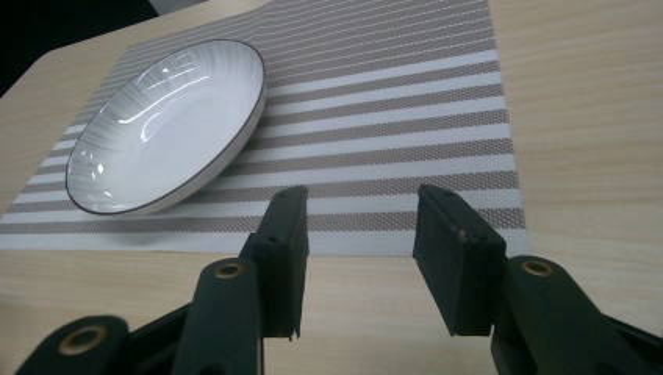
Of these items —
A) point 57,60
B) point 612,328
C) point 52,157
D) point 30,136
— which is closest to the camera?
point 612,328

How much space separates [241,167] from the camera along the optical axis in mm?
257

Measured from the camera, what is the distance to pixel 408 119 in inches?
9.00

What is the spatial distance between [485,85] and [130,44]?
0.48 meters

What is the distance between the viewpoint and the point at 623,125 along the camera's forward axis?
0.18 m

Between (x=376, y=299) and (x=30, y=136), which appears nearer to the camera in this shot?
(x=376, y=299)

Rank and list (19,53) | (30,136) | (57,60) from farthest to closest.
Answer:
(19,53) → (57,60) → (30,136)

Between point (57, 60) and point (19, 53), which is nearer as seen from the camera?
point (57, 60)

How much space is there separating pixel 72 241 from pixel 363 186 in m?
0.24

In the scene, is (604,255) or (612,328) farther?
(604,255)

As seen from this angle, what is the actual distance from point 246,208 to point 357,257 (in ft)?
0.29

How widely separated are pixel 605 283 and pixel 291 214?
5.67 inches

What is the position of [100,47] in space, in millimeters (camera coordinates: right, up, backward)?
(-345, 209, -505)

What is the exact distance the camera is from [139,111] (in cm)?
32.9

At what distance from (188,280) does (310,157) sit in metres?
0.11

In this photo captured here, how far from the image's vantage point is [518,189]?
0.584 feet

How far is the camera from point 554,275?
0.07m

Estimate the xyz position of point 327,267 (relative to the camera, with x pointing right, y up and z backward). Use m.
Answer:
(-0.002, -0.045, -0.190)

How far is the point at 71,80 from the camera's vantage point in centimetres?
47.3

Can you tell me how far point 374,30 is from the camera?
0.30m

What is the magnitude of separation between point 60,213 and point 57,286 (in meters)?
0.08

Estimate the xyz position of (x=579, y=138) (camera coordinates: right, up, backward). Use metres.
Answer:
(0.134, 0.026, -0.182)

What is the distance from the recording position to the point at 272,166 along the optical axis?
247mm
